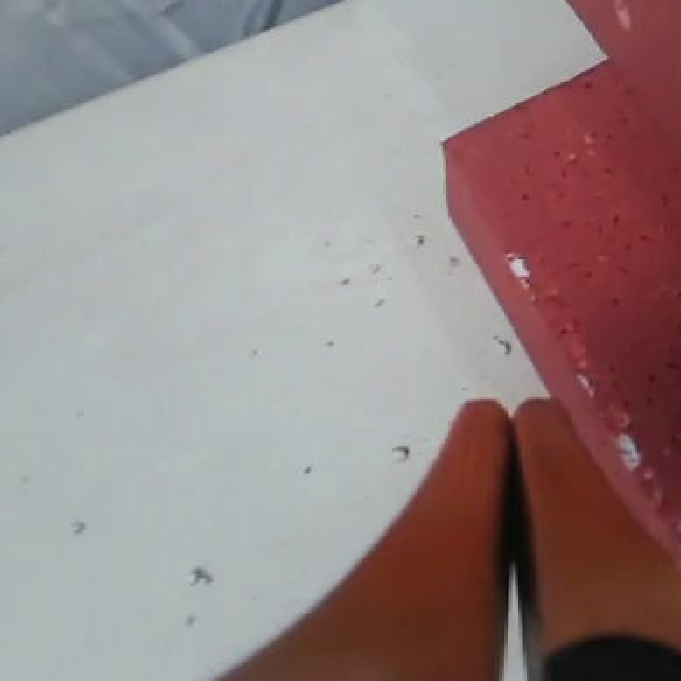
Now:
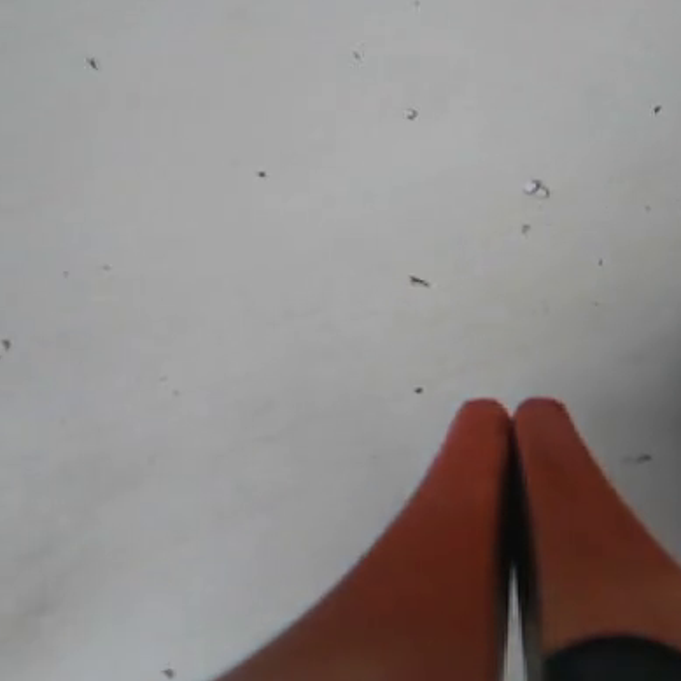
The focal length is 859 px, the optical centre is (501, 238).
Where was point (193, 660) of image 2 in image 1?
out of view
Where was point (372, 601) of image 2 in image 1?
on the gripper
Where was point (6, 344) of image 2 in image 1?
out of view
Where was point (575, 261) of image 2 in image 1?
[244, 641]
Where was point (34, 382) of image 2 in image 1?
out of view
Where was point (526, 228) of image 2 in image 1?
[197, 617]
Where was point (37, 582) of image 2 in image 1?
out of view
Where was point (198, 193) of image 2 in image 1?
out of view
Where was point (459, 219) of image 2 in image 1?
[134, 623]
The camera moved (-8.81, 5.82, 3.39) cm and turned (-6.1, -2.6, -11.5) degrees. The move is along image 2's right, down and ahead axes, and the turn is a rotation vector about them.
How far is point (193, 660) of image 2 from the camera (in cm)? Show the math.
Match in image 1: out of view, so can't triangulate
Depth by eye ≈ 17.0 cm
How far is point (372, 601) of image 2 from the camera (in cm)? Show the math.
Match in image 1: it moves with the camera, so can't triangulate
Depth by eye ≈ 7.1 cm
